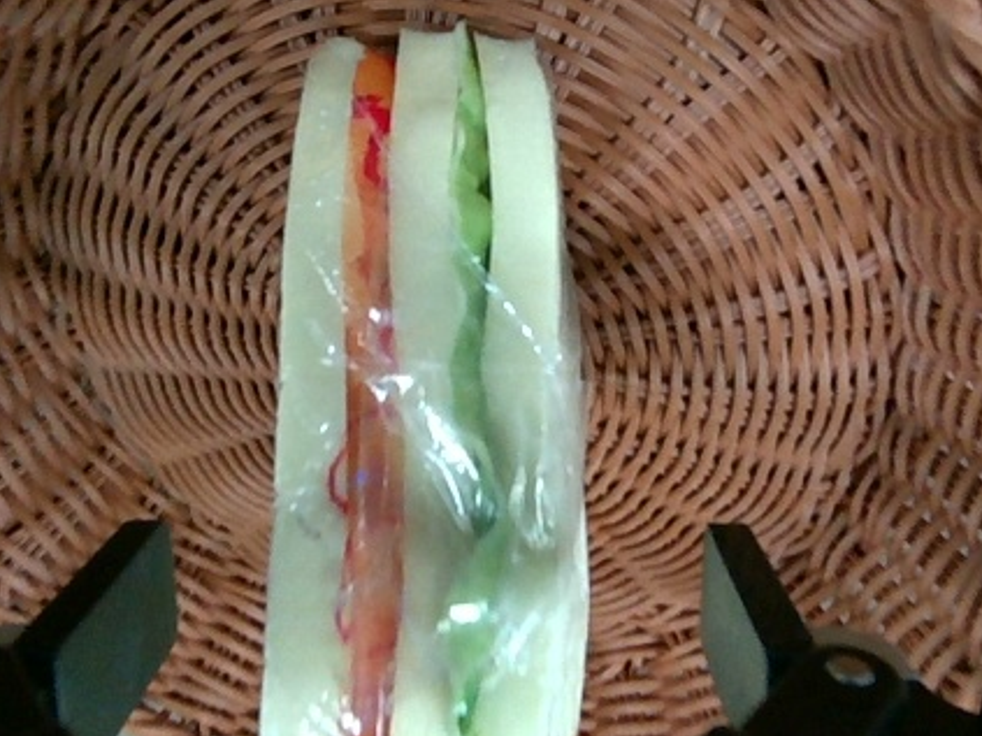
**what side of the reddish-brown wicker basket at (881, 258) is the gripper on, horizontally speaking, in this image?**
left

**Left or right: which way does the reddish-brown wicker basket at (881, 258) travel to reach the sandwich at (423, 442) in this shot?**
left

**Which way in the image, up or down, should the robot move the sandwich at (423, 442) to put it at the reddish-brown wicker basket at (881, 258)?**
up

